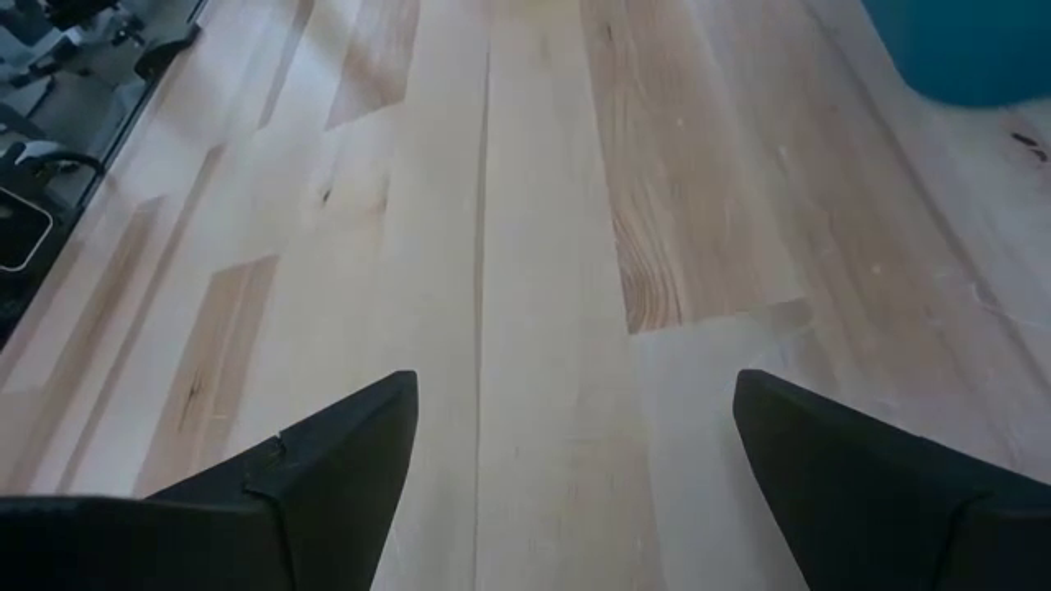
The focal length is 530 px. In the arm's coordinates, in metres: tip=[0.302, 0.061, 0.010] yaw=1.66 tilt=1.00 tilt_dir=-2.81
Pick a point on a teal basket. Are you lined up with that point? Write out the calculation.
Teal basket: pixel (969, 46)
Where the gripper would land if lowered vertically: (611, 435)
Offset right in the image ~ 0.099 m
Offset up in the image ~ 0.072 m
Image right, in the arm's axes = (cos(yaw), sin(yaw)) = (cos(1.66), sin(1.66)) = (-0.089, 0.996)
Image up, in the arm's axes = (-sin(yaw), cos(yaw)) = (-0.996, -0.089)
Move = offset right * image right + offset up * image up = 0.099 * (-0.089, 0.996) + 0.072 * (-0.996, -0.089) = (-0.081, 0.092) m
Goal = tip + move = (0.302, 0.061) + (-0.081, 0.092) = (0.221, 0.153) m
Length of the move = sqrt((-0.081)**2 + 0.092**2) = 0.123 m
Lined up (within 0.02 m)? 0.123 >= 0.02, so no
